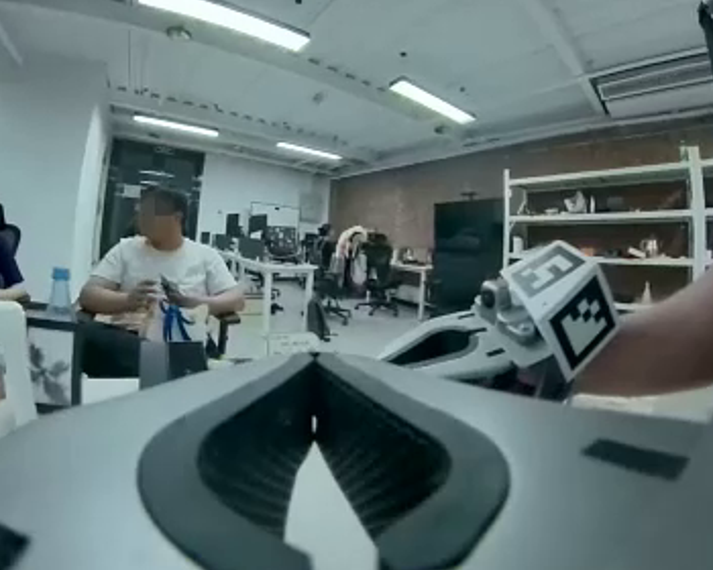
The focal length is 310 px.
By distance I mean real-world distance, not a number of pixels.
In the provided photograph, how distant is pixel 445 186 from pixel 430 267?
1.365 meters

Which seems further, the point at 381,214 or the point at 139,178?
the point at 381,214

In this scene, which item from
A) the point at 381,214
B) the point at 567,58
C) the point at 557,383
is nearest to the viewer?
the point at 557,383

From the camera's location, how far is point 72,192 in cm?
235.8

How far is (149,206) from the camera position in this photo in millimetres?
1038

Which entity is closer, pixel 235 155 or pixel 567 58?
pixel 567 58

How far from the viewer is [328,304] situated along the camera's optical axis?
4.215 m

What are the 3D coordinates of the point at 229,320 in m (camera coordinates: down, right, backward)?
(0.159, -0.506, -1.196)

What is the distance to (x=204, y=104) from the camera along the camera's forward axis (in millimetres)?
3474

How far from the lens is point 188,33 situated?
5.052 feet

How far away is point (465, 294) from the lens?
11.094ft

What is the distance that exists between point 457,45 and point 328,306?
10.990 ft

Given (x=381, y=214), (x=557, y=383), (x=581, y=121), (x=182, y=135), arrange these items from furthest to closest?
(x=381, y=214) → (x=182, y=135) → (x=581, y=121) → (x=557, y=383)

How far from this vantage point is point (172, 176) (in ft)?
13.263

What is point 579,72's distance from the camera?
2087 mm

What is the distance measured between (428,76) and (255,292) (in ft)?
11.252

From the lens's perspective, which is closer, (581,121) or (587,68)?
(587,68)

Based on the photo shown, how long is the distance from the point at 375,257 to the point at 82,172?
152.85 inches

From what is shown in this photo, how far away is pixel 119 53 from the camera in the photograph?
2.028 meters

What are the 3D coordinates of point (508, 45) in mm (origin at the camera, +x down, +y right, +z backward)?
(-2038, 1460, -2115)

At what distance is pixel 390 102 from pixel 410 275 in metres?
2.774

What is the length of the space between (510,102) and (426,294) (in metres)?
2.751

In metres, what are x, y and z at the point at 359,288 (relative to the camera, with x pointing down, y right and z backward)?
(0.045, 0.043, -4.266)
